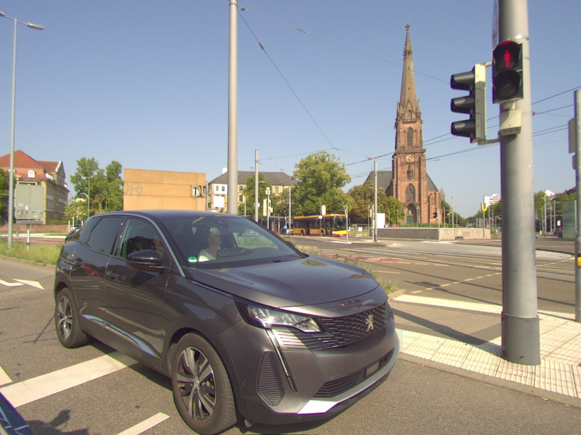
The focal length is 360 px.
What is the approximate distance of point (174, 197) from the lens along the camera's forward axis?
137 ft

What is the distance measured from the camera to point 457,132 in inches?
167

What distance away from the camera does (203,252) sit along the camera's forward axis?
4692 mm

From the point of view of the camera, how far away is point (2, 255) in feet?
50.5

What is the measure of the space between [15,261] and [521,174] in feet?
53.4

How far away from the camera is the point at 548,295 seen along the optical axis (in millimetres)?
8037

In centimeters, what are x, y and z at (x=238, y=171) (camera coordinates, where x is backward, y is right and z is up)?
(-917, -135, 113)

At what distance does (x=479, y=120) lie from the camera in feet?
13.1

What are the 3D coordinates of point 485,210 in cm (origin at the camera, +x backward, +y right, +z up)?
(-4530, 2390, 84)

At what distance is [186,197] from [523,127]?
136 feet

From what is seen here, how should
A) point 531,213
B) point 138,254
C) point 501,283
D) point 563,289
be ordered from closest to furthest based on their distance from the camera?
point 531,213
point 138,254
point 563,289
point 501,283

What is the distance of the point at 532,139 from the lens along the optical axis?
12.2 feet

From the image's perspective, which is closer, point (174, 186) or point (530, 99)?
point (530, 99)

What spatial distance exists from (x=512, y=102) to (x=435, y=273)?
29.4ft

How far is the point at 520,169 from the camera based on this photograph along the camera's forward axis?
374 cm

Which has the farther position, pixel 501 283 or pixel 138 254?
pixel 501 283

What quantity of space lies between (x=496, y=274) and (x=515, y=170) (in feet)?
29.3

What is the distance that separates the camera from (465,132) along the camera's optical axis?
422 cm

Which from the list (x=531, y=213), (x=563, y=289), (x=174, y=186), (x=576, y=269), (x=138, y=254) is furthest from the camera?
(x=174, y=186)

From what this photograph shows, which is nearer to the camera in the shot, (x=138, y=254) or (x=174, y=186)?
(x=138, y=254)

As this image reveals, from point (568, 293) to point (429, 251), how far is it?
15225 mm

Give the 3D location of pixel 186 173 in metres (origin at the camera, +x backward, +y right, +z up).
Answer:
(-42.26, -12.36, 5.00)

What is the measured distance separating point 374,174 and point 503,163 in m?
29.6
